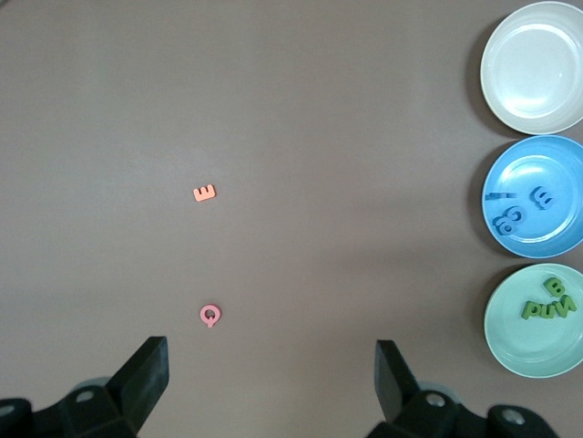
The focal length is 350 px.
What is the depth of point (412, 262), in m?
0.596
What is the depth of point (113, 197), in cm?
57.6
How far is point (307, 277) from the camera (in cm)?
59.5
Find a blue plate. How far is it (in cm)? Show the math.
Pixel: (533, 186)
Edges: (532, 137), (532, 257)
Size in pixels = 257 - 137 = 120 px
True size ≈ 19.4 cm
Distance from the camera = focal length * true size / size in pixels = 350 * 19.4 / 120 = 56.6 cm
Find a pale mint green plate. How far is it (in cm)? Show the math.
Pixel: (537, 347)
Edges: (533, 265), (533, 377)
Size in pixels = 377 - 265 = 112 px
True size ≈ 19.5 cm
Distance from the camera = focal length * true size / size in pixels = 350 * 19.5 / 112 = 60.9 cm
